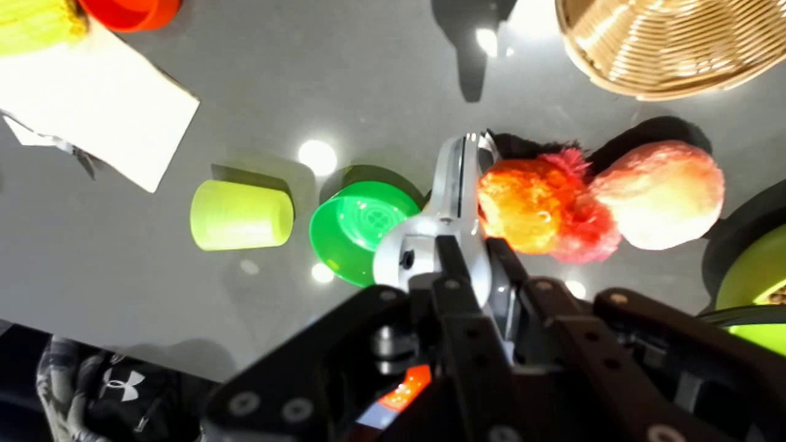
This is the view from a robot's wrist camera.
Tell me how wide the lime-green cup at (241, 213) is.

It's about 6.7 cm across.

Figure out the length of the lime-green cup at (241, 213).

That's around 10.0 cm.

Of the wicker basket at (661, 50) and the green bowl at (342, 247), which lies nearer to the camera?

The wicker basket, by the look of it.

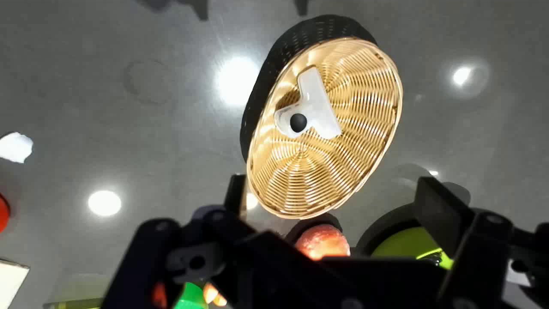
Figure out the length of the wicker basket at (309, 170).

That's around 23.1 cm.

